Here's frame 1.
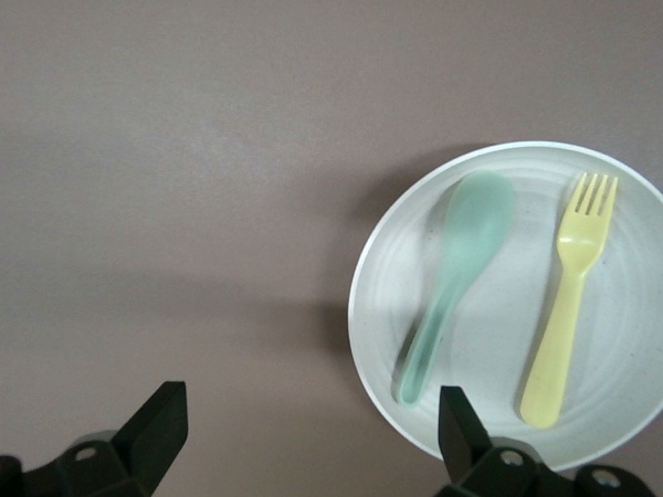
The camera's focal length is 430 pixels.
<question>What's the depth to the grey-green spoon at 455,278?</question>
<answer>251 mm or so.</answer>
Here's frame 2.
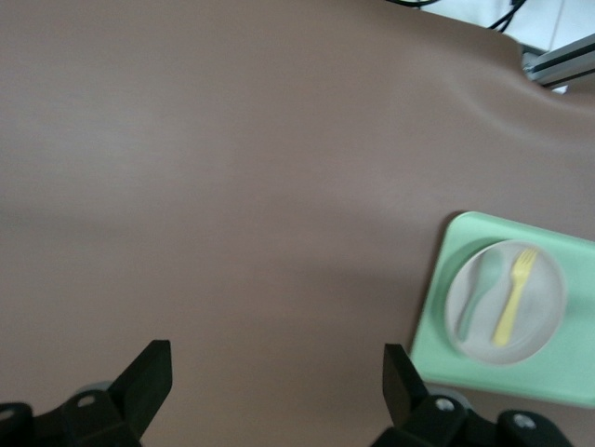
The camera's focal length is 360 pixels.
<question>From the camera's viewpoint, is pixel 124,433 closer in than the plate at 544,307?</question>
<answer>yes</answer>
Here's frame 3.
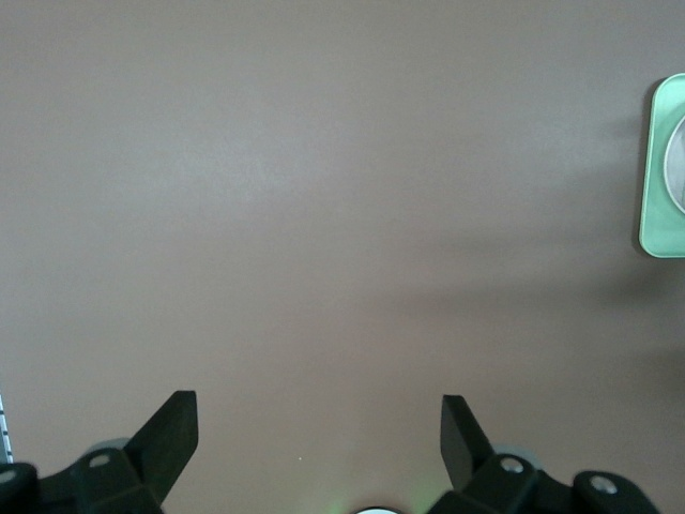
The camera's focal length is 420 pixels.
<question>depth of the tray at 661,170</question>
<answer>Roughly 611 mm from the viewpoint.</answer>
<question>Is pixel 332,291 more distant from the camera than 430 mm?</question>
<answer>yes</answer>
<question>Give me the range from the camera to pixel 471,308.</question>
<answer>Approximately 657 mm.</answer>
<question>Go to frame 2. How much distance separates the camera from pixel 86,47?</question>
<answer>Depth: 438 mm.</answer>
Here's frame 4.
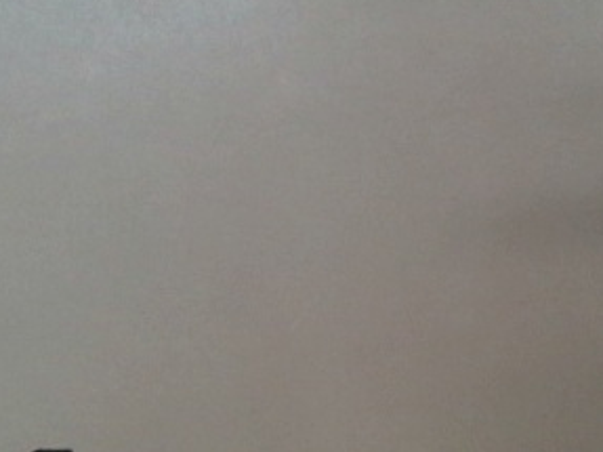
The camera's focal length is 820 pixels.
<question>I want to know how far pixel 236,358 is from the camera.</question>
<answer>I'd estimate 665 mm.</answer>
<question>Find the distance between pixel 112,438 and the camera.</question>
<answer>694 mm from the camera.</answer>
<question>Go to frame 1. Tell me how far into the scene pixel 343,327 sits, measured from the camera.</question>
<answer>Roughly 274 mm.</answer>
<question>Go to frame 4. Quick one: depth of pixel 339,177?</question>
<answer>It's about 621 mm away.</answer>
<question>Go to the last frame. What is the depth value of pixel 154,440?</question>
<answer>The depth is 690 mm.</answer>
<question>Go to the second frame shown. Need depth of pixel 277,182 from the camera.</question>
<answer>Depth: 492 mm.</answer>
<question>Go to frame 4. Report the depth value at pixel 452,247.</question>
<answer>It's roughly 623 mm from the lens.</answer>
